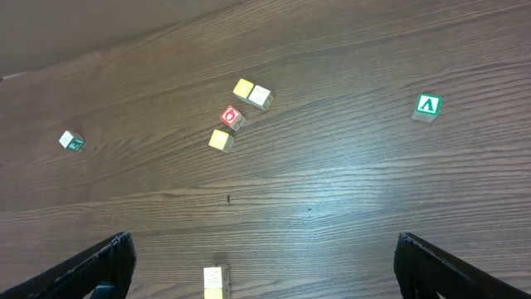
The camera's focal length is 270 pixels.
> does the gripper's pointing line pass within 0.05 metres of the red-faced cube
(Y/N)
N.
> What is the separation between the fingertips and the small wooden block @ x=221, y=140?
Roughly 0.383 metres.
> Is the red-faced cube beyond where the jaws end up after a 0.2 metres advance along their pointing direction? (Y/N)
Y.
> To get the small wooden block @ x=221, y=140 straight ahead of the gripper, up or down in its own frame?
Down.
